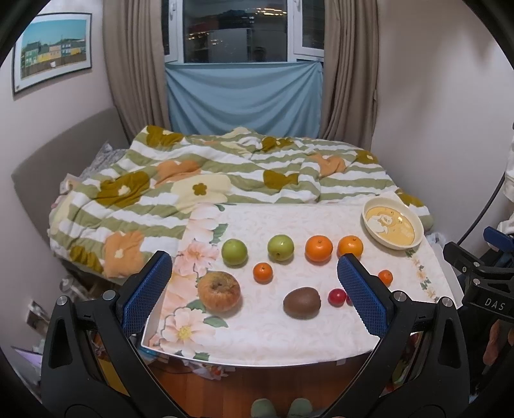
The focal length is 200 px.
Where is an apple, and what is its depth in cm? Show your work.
Location: (281, 246)
Edge pixels: (267, 247), (294, 247)
Size in pixels = 294 - 267 = 27 px
Physical size ≈ 5.3 cm
Depth = focal length × physical size / size in pixels = 200 × 5.3 / 27 = 39.3 cm
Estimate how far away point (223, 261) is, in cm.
39.4
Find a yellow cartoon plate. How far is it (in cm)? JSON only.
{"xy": [389, 221], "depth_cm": 46.2}
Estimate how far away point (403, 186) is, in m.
1.024
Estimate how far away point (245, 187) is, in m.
0.909
